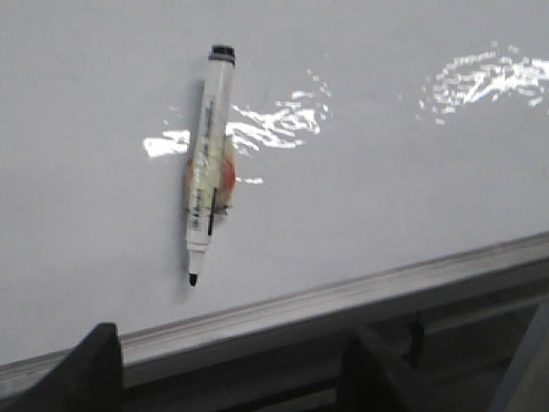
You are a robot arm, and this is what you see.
(1) does the gripper's pointing line pass within 3 cm of the marker
Write 1 for yes and 0 for no.
Solution: 1
(2) How far ahead of the fingertips is the marker, measured along the gripper's pointing direction?
Solution: 19.2 cm
